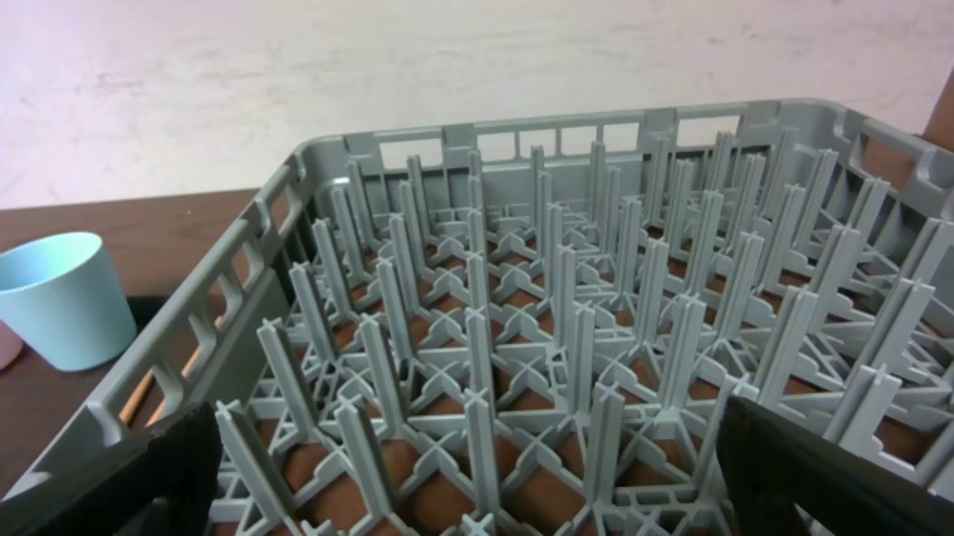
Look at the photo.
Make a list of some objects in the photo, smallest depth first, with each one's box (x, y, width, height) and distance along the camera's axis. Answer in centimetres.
- light blue cup: [0, 232, 136, 139]; 31.5 cm
- gray plastic dish rack: [12, 100, 942, 435]; 35.8 cm

